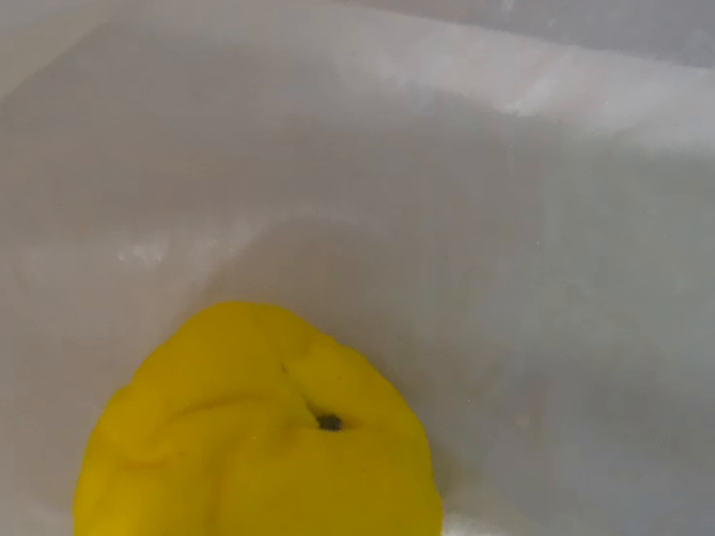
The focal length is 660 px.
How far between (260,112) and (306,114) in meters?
0.013

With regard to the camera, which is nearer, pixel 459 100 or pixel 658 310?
pixel 658 310

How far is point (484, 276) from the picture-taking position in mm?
144

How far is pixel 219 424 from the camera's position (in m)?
0.118

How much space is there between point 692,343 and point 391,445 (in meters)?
0.062

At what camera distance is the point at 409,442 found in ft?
0.424

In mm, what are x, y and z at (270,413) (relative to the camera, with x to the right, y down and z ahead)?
(-16, 25, 121)

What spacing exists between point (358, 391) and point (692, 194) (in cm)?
7.5

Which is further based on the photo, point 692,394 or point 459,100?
point 459,100

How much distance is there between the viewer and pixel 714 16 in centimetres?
12.9

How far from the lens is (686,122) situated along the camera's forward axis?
0.129 m

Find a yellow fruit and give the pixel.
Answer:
(259, 512)

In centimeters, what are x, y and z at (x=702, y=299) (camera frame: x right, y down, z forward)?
(6.8, 0.6, 12.5)

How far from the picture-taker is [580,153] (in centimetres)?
13.7

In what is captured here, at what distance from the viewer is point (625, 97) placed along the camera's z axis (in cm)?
13.5

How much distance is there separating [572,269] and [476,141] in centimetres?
3.4

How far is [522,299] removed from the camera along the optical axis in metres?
0.140
